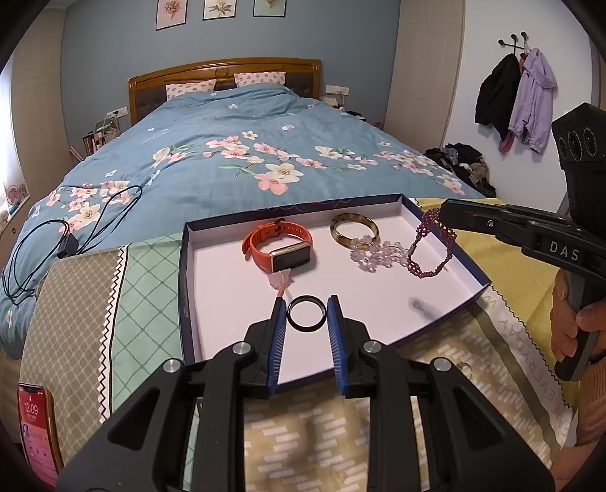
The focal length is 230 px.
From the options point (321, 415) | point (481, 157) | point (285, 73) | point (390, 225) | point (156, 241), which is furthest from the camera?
point (285, 73)

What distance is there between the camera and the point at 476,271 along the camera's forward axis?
217mm

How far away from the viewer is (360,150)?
0.855m

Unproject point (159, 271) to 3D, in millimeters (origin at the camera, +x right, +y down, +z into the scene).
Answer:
(-158, 30, 216)

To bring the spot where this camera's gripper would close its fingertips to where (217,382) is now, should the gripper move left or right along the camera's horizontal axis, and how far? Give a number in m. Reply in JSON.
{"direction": "left", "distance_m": 0.027}

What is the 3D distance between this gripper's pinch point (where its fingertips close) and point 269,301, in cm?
8.3

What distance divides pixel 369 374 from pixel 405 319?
0.150 m

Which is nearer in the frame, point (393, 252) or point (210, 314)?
point (210, 314)

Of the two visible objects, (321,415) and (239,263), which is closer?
(321,415)

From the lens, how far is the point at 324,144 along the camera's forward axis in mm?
873

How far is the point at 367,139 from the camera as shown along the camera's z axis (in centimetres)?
98.3

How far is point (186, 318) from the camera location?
0.154 meters

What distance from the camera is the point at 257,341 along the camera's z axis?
0.086 m

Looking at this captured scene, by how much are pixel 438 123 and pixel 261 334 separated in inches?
88.74

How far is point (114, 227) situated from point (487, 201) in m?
0.877

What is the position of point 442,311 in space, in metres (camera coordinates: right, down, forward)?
(0.142, 0.070, 0.205)

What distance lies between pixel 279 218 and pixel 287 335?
0.441 ft

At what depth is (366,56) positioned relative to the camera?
177.8 centimetres

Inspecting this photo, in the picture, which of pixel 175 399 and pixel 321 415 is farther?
pixel 321 415

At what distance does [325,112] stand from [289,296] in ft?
4.773

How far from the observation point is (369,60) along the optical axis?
1.816m

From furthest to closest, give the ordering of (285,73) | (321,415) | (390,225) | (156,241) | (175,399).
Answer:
(285,73)
(390,225)
(156,241)
(321,415)
(175,399)

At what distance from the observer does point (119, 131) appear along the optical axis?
1.500 metres

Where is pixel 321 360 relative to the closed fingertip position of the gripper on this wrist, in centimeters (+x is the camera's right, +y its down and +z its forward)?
(1.3, 5.6, 3.6)

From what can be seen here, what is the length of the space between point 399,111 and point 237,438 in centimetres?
272.3

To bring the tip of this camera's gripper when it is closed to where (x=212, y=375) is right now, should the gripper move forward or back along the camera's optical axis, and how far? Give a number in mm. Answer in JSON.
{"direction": "back", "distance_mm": 68}

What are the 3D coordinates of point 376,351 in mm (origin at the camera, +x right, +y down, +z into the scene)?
(26, 39, 75)
